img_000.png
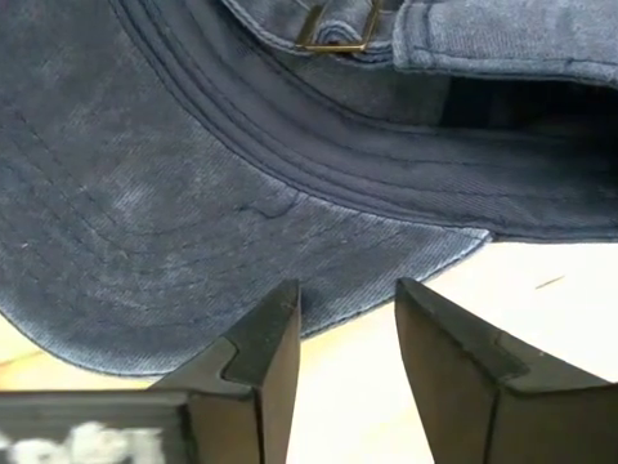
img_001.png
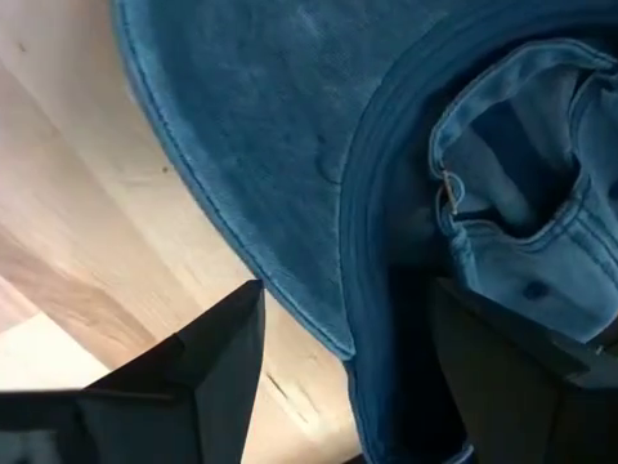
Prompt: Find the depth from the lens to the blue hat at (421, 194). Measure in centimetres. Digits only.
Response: 14.9

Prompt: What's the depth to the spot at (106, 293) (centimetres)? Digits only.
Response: 14.4

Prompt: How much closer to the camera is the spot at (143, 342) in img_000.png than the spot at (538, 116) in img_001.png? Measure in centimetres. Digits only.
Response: 3.2

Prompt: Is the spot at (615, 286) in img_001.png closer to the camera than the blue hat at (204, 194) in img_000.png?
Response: No.

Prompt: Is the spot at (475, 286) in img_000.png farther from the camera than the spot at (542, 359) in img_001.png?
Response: Yes.

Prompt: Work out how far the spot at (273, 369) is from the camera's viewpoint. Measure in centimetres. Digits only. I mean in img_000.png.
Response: 6.4

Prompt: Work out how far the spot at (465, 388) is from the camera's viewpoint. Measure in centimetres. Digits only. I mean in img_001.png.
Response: 8.9

